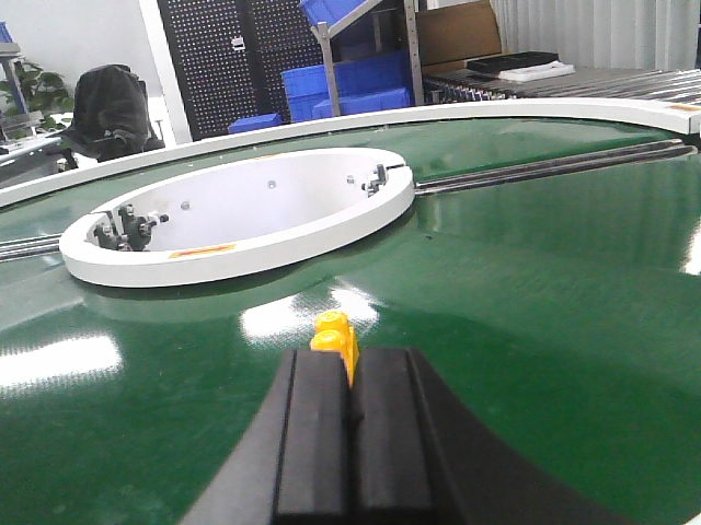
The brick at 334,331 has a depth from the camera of 0.4 m.
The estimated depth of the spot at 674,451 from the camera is 0.3 m.
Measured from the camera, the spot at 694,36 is 2.1 m away.
